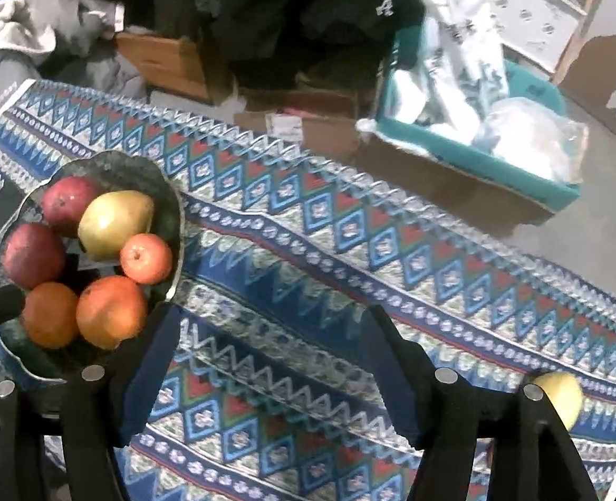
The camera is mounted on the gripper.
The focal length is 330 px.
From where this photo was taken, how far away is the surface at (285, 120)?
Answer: Close to 24.8 inches.
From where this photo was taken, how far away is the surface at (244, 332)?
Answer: Close to 9.8 inches.
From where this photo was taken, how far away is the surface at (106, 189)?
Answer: Close to 11.3 inches.
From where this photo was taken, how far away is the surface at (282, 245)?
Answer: Close to 10.9 inches.
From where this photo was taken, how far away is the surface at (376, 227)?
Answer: Close to 11.7 inches.
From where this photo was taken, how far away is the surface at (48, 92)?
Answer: Close to 13.9 inches.
